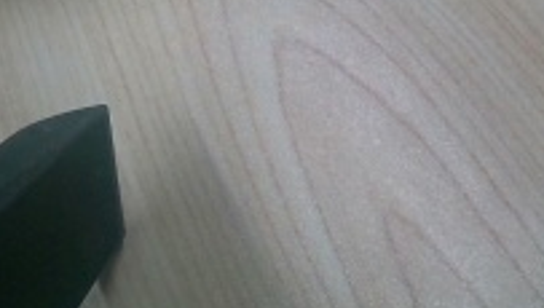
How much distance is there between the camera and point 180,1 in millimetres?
100

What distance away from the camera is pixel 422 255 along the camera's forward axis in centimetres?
7.9

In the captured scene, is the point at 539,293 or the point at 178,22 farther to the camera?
the point at 178,22

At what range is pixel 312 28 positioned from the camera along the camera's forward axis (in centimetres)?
9.5

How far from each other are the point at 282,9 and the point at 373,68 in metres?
0.019

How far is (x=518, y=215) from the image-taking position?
7.9cm

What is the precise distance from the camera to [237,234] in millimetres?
83

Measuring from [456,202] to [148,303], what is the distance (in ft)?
0.143

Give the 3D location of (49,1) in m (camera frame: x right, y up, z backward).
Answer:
(-0.038, 0.026, -0.103)

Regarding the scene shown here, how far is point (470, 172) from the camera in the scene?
0.270 ft

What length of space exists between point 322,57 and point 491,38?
2.8cm

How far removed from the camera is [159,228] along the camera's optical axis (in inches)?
3.35

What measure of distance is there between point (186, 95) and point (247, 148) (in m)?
0.014

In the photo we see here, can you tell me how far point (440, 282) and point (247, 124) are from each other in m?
0.036

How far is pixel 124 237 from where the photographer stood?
0.275 feet

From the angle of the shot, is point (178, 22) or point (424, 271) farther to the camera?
point (178, 22)

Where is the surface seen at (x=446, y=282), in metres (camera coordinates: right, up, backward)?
(0.023, -0.017, -0.077)

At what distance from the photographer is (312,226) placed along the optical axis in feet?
0.271

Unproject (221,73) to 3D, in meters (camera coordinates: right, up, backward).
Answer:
(-0.008, 0.013, -0.094)
